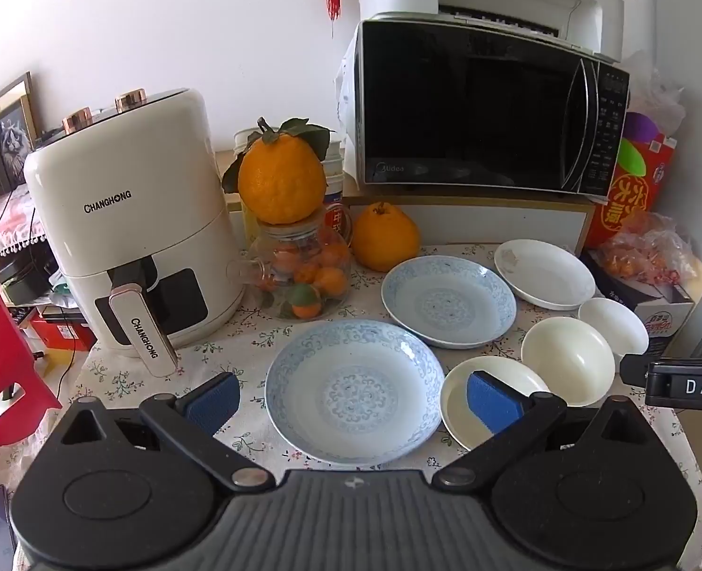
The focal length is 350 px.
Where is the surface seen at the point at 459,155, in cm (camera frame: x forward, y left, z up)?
(46.3, -15.5, 18.7)

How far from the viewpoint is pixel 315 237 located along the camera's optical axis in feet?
1.312

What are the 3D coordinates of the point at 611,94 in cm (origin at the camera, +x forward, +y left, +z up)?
(37.2, -40.6, 30.2)

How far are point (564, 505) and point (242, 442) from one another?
30.6 cm

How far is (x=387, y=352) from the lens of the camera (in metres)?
0.381

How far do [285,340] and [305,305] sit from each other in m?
0.048

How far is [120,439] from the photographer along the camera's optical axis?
0.062 m

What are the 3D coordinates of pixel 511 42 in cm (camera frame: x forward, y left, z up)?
(35.5, -21.8, 33.2)

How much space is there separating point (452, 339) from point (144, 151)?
1.260 feet

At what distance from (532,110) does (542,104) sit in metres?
0.022

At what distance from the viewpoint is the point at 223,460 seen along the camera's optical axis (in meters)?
0.064

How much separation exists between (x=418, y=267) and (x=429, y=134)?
0.620 feet

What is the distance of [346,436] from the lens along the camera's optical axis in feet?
0.992

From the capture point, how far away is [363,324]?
1.275 ft

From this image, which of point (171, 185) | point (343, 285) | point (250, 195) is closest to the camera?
point (171, 185)

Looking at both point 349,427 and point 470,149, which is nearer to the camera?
point 349,427

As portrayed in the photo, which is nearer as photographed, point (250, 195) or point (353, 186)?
point (250, 195)

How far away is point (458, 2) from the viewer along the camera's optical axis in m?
0.375

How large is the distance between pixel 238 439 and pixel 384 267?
301 millimetres

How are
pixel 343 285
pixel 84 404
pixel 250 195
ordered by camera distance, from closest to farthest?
pixel 84 404 < pixel 250 195 < pixel 343 285

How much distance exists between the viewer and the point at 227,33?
0.560m

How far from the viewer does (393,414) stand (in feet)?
1.053

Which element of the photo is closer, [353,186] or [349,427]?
[349,427]
